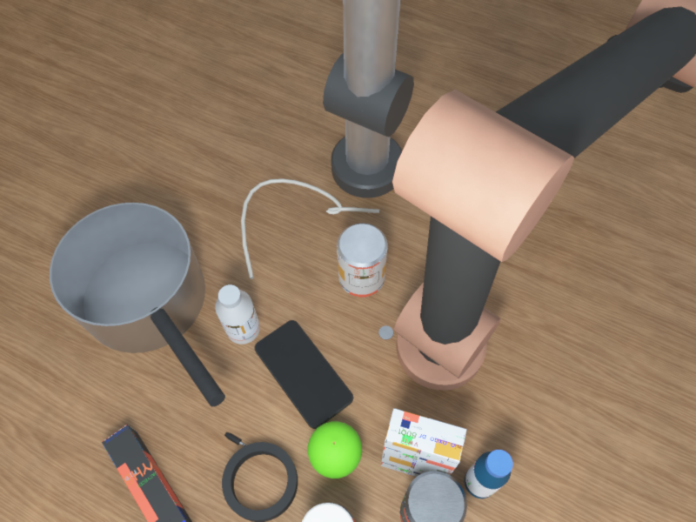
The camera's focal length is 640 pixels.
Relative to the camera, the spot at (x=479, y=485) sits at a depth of 31.4 inches.
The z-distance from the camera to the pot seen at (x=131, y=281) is 40.1 inches.
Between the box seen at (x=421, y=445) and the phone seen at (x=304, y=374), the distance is 10.1 inches.
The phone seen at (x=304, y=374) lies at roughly 36.9 inches from the camera.
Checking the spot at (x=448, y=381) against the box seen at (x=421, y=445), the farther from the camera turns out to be the spot at (x=448, y=381).
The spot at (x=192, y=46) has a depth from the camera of 50.0 inches.
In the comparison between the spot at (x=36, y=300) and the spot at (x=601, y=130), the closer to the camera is the spot at (x=601, y=130).
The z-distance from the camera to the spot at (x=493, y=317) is 33.2 inches.
